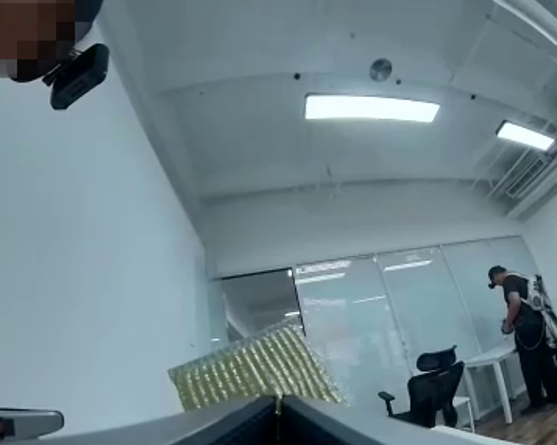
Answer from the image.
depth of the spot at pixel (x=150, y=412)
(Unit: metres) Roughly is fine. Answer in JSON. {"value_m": 0.7}
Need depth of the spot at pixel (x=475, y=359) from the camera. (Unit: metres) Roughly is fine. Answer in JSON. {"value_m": 1.9}
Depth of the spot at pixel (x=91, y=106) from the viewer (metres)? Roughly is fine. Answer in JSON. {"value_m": 0.9}
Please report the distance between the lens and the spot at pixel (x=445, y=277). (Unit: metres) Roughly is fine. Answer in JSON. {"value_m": 2.7}
